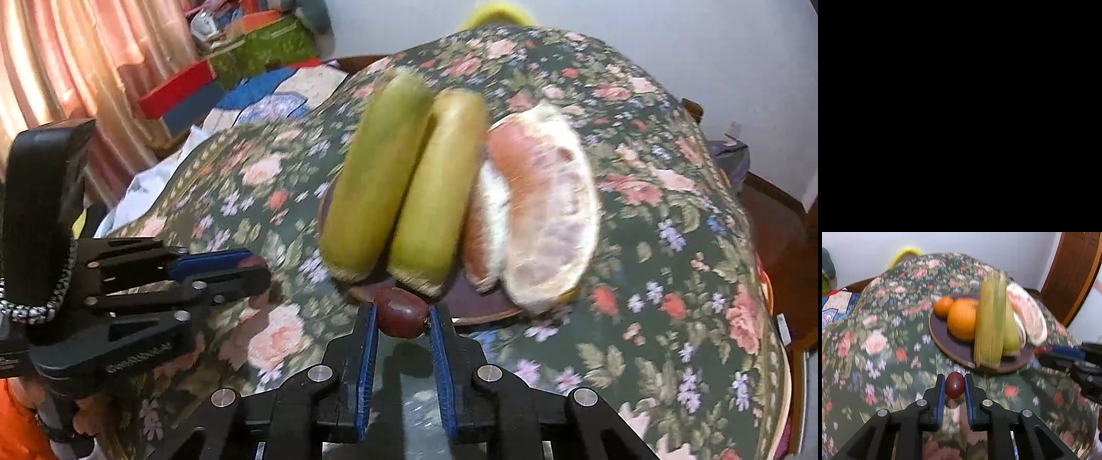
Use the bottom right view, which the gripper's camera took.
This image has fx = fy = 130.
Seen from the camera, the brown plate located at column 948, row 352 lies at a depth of seven inches.
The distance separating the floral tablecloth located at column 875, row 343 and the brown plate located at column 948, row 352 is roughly four inches.
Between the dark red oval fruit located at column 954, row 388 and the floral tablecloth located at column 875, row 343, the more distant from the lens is the floral tablecloth.
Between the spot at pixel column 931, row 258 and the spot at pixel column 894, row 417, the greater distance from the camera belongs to the spot at pixel column 931, row 258.
